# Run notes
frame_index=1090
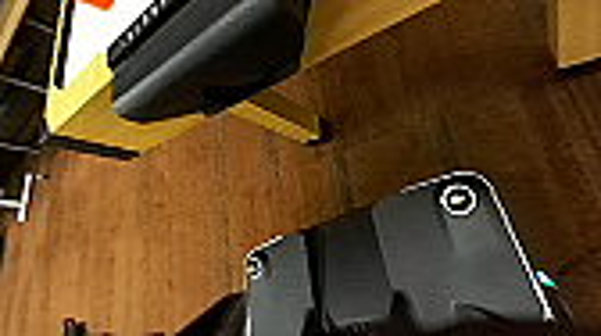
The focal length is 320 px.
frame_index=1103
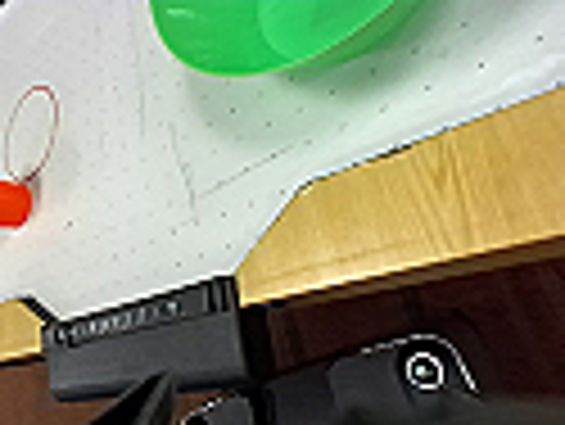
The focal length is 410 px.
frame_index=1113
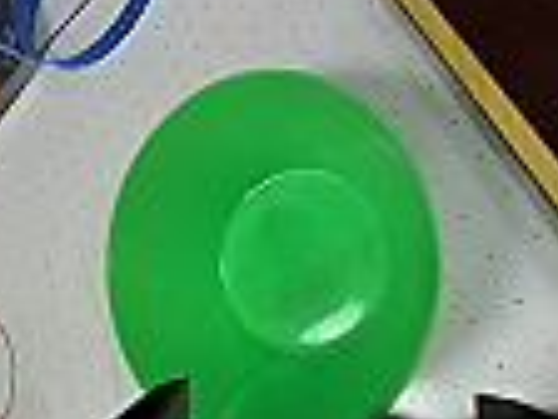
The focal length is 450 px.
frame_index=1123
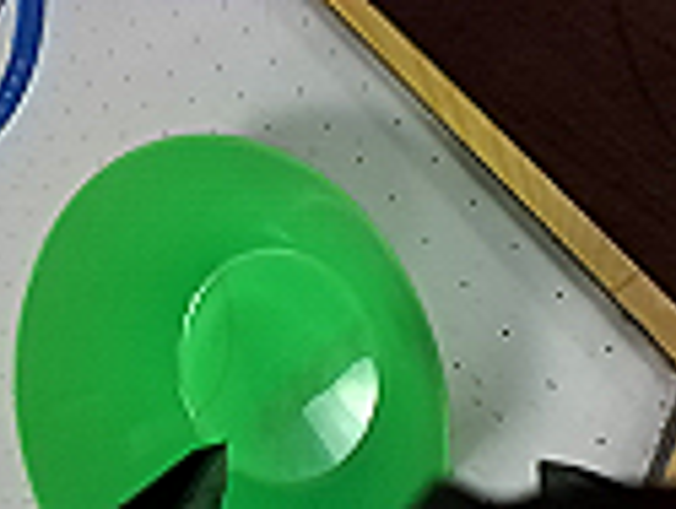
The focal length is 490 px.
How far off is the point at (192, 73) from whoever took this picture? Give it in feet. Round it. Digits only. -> 1
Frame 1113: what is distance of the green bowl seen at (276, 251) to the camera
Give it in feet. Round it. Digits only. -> 1
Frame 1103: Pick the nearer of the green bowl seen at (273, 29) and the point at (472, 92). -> point at (472, 92)
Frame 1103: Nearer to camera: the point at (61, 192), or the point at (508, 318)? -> point at (61, 192)
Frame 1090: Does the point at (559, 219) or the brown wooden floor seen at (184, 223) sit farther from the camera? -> brown wooden floor seen at (184, 223)
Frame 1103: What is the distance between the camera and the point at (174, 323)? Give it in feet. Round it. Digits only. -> 1
